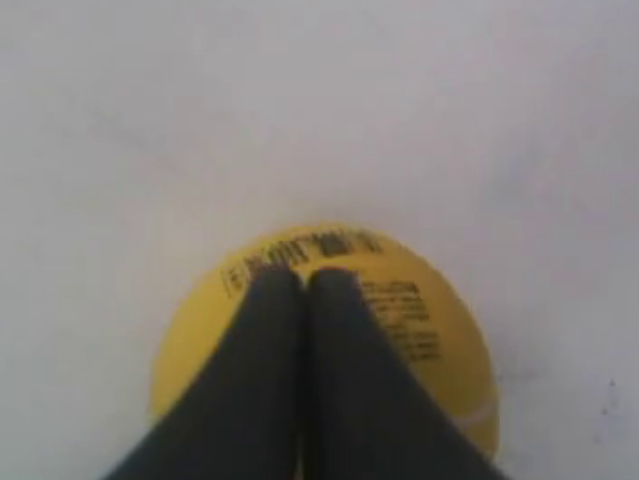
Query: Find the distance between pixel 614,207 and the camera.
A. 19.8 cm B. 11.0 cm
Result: A
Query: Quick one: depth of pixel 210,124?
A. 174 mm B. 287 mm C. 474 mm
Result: A
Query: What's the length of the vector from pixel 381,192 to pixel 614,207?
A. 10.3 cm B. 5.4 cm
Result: B
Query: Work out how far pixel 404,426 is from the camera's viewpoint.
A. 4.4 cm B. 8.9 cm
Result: B
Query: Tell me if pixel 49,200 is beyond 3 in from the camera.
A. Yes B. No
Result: A
